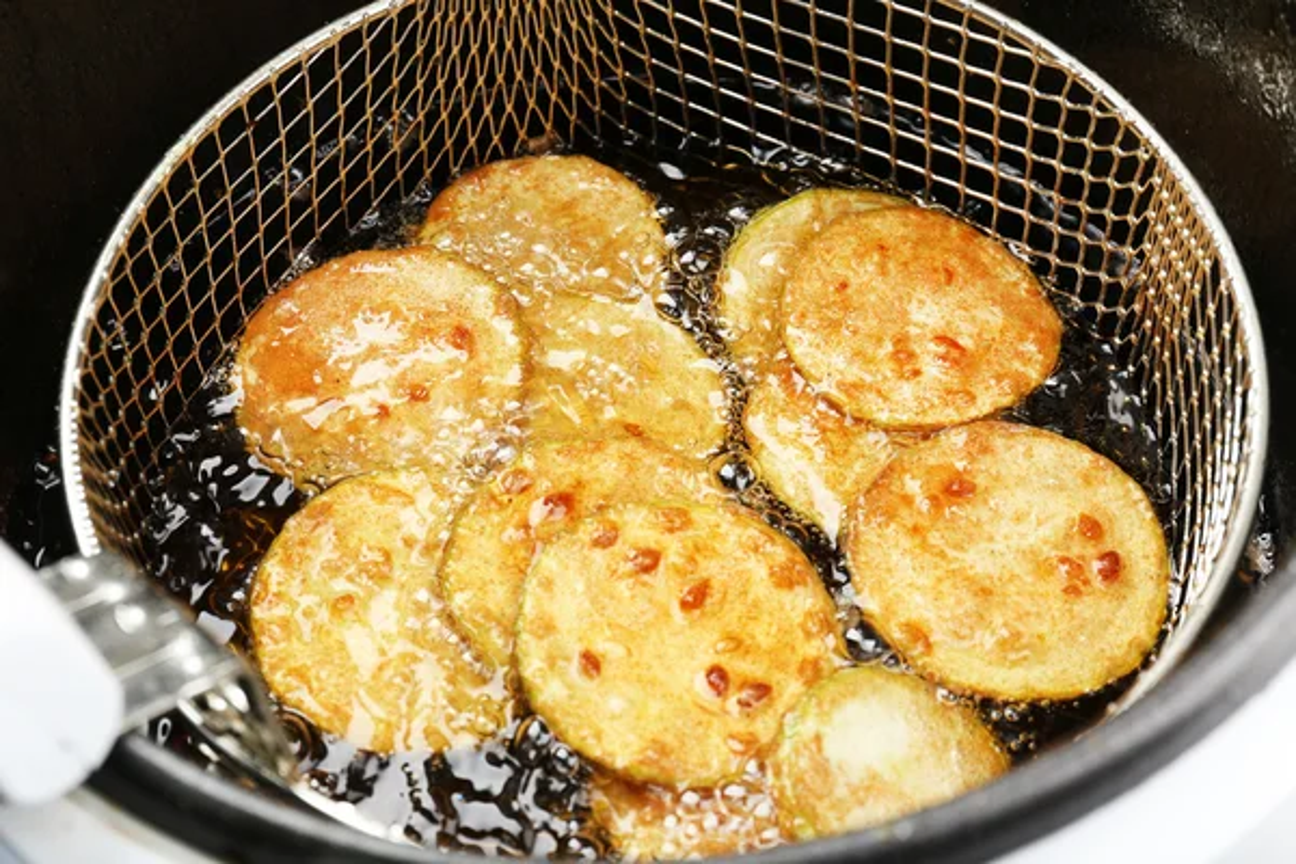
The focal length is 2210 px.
<question>what is distance of the metal handle near (x=171, y=662) to the camera
In centimetres, please. Number only.</question>
<answer>31.8</answer>
<question>What width must the gripper clear to close on the fried zucchini slice near (x=672, y=638), in centimetres? Number only.</question>
<answer>5.7</answer>
<question>Please report the distance between the lens and the fried zucchini slice near (x=672, y=638). In centimetres, please. Number only.</question>
<answer>39.3</answer>
